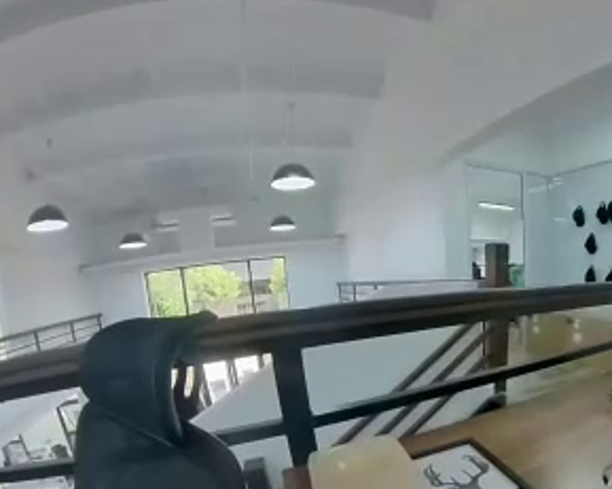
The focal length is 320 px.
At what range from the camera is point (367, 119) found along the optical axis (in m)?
4.86

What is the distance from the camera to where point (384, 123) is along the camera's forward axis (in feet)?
13.93

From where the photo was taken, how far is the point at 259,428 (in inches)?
24.08

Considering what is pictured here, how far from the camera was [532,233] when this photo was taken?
340.8 cm

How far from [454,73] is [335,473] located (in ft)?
10.33

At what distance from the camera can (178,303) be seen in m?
6.08

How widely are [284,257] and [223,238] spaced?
113.2cm

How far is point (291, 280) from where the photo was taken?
6.01 meters

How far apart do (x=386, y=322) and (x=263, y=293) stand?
5.46 m

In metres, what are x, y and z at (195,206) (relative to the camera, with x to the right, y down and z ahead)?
(-1.943, -0.710, 6.124)

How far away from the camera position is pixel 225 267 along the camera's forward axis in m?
5.99

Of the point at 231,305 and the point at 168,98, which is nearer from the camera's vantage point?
the point at 168,98

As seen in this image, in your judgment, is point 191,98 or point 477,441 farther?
point 191,98

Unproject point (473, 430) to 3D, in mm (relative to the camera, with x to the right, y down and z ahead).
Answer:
(319, 363, 496)

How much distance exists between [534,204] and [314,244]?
12.284ft

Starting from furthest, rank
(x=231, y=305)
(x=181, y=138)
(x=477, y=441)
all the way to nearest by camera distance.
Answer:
(x=231, y=305), (x=181, y=138), (x=477, y=441)

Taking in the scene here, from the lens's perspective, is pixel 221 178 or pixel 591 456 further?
pixel 221 178

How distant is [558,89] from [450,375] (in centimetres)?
207.0

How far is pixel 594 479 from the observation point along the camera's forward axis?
253mm

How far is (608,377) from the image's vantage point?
1.890 feet

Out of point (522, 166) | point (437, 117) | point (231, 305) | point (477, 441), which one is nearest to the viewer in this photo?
point (477, 441)

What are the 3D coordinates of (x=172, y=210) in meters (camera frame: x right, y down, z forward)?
(-2.326, -0.650, 6.013)

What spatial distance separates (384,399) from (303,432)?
19.7 cm
